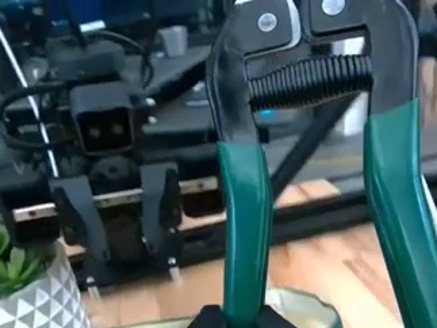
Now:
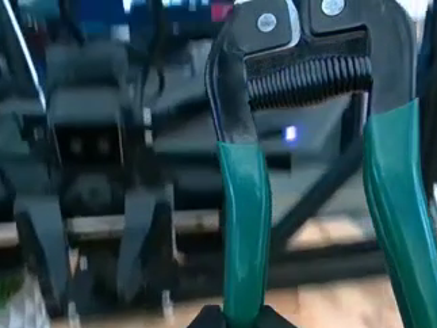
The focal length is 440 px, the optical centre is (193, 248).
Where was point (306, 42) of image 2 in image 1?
moved
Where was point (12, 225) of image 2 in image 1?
[49, 203]
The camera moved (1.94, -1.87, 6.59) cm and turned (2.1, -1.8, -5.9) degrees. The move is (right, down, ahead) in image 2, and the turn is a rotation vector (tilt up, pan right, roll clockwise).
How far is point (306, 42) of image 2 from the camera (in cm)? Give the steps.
Match in image 1: it moved, so can't triangulate
Estimated depth ≈ 10.2 cm
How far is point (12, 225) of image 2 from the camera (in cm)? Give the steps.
Match in image 1: (49, 203)
Lens distortion: small
With the camera's turn undone = (49, 203) rotated by (-2.1, 1.8, 5.9) degrees = (69, 206)
Disparity in x = 69 − 12 = 57 px
Pixels from centre = 69 − 193 = -124 px
Depth = (focal length × move right − pixels from centre × move ahead) / disparity = (440 × 1.94 − (-124) × 6.59) / 57 = (853.6 − (-817.16)) / 57 = 1670.76 / 57 = 29.3 cm
